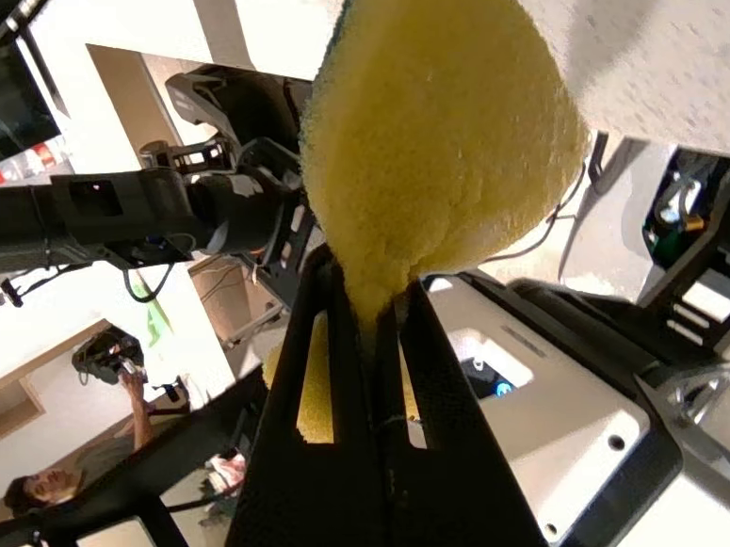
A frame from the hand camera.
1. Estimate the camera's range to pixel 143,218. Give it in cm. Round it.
About 55 cm from the camera.
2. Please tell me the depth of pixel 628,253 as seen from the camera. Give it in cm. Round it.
That's 114 cm.
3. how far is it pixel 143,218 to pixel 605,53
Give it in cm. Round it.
41 cm
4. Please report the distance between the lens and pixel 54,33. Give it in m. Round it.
The depth is 1.11 m.
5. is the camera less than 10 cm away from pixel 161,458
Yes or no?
No.
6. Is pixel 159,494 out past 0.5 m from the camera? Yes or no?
No.
